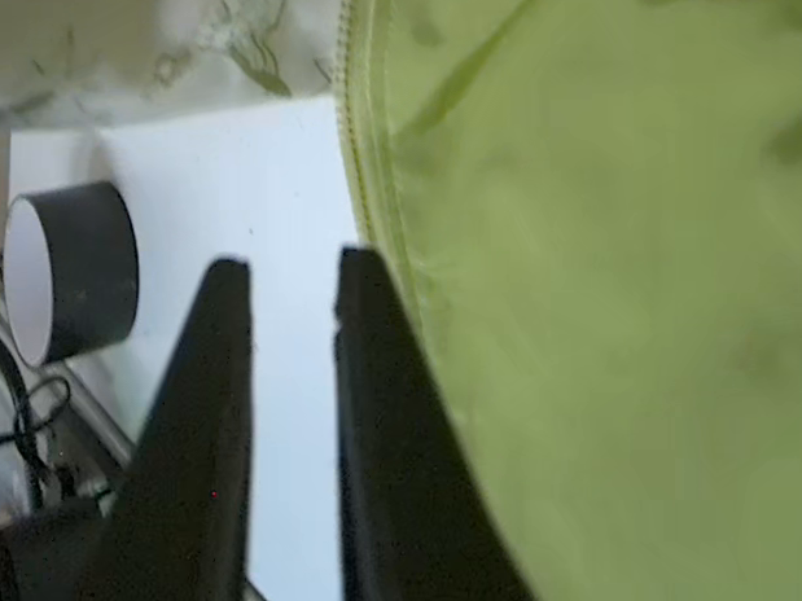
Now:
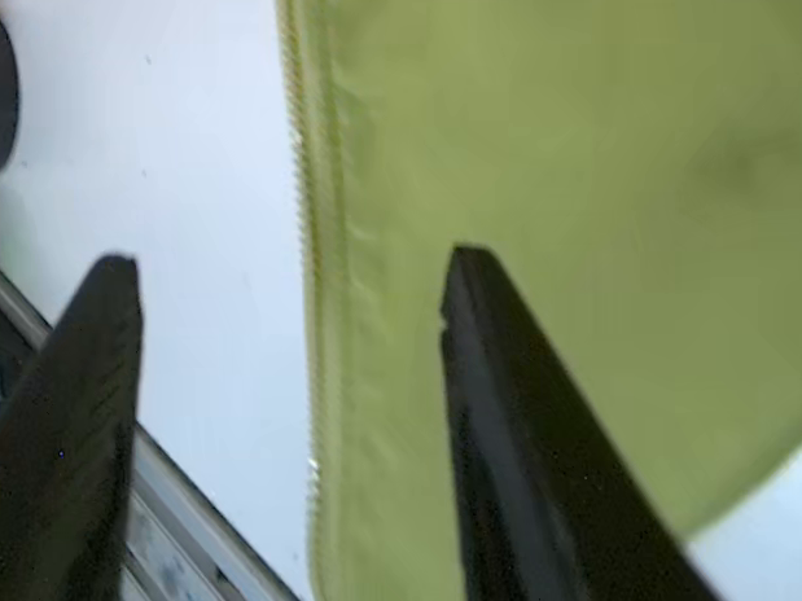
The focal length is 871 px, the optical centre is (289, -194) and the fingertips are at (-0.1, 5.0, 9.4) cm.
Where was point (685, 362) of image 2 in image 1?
[746, 553]
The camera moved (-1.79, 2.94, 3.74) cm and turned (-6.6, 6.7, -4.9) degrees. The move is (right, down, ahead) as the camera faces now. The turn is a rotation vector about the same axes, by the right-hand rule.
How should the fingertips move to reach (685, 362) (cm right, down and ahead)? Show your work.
Match in image 1: (746, 553)
Lens distortion: small
Corrected for the turn = (746, 553) rotated by (6.6, -6.7, 4.9) degrees = (540, 393)
Parallax in x = 540 - 685 = -145 px
Pixels from centre = 540 - 289 = 251 px
Depth = (focal length × move right - pixels from centre × move ahead) / parallax = (871 × (-1.79) - 251 × 3.74) / (-145) = (-1559.09 - 938.74) / (-145) = -2497.83 / (-145) = 17.2 cm
Right of the camera ≈ 7.8 cm
Down from the camera ≈ 10.3 cm
From the fingertips = (right, down, depth) - fingertips = (7.8, 10.3, 17.2) - (-0.1, 5.0, 9.4) = (7.9, 5.3, 7.8) cm
Is that point where the fingertips would close? no
